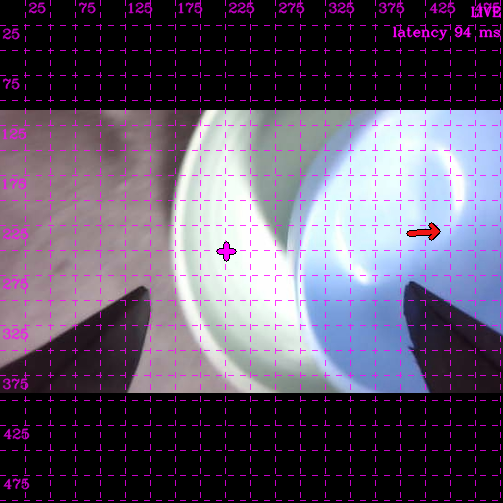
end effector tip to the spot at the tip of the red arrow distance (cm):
11.6
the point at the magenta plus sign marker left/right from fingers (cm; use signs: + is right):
-2.4
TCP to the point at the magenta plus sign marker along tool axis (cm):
5.8
